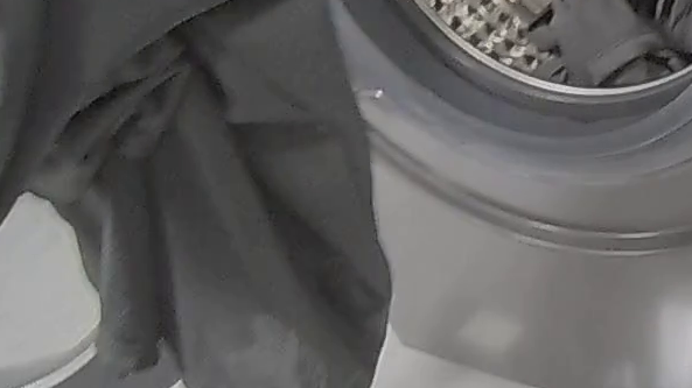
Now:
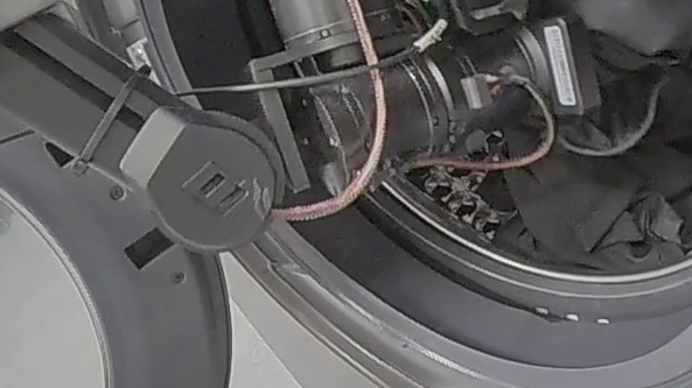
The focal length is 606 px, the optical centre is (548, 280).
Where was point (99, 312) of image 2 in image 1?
hidden
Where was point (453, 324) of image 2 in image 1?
[502, 125]
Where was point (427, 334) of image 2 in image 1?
[481, 133]
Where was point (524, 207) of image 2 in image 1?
[556, 46]
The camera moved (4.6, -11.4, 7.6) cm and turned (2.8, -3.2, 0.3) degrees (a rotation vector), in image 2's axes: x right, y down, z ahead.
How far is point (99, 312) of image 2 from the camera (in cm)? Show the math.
Same point in image 1: hidden, so can't triangulate
Depth ~ 32.9 cm
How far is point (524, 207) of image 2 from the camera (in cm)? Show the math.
Same point in image 1: (556, 46)
Lens distortion: too large to triangulate
Depth ~ 38.2 cm
